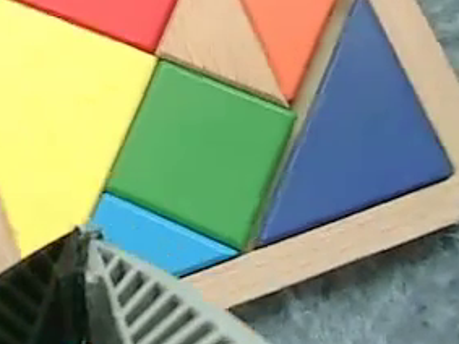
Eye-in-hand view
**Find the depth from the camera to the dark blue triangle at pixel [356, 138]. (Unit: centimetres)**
17.0cm.

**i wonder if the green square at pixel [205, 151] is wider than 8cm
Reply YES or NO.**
NO.

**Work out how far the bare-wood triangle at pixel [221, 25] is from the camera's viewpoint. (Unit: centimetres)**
18.0cm, roughly.

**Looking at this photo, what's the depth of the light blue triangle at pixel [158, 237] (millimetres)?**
Roughly 170mm from the viewpoint.

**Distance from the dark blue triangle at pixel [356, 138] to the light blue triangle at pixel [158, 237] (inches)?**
2.0in or so.

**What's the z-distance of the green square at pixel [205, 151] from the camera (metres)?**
0.172m from the camera.

